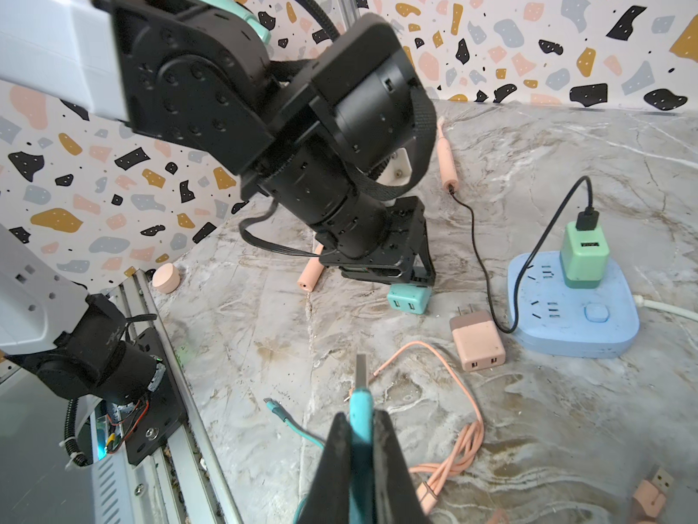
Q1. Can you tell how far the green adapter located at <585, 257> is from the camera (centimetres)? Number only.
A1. 23.6

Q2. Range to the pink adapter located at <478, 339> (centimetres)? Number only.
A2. 27.2

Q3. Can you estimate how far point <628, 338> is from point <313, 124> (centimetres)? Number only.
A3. 28.4

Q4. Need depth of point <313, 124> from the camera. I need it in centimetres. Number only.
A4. 17.8

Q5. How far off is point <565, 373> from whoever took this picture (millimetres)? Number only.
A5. 252

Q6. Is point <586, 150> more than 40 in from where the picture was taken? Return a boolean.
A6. False

